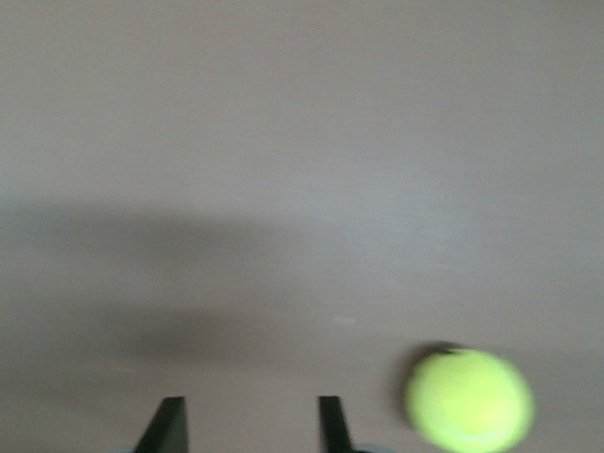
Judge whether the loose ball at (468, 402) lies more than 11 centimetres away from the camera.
yep
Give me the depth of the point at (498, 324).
35 centimetres
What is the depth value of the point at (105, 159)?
33 centimetres
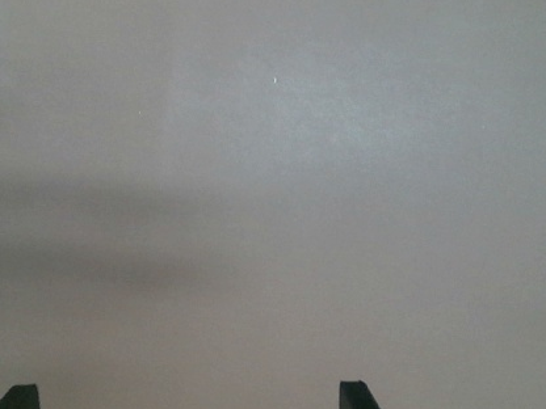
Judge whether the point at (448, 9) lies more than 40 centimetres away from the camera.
yep
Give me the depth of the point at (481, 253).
63 centimetres
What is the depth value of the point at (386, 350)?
63 centimetres
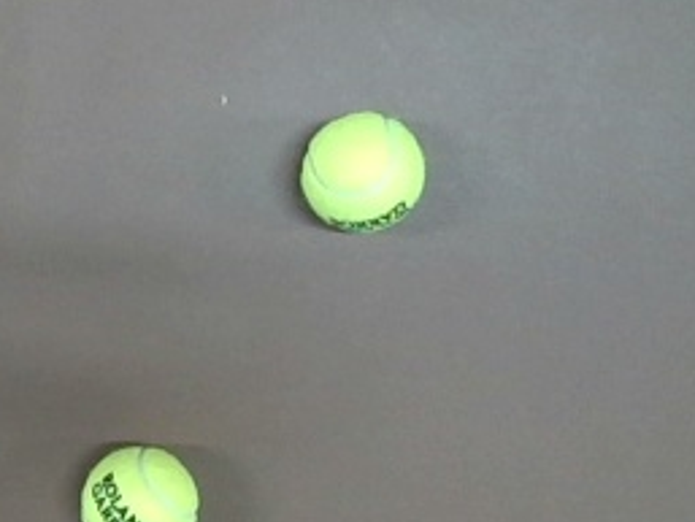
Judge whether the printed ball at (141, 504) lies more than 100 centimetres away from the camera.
nope
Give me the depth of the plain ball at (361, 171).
57 centimetres
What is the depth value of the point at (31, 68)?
61 centimetres
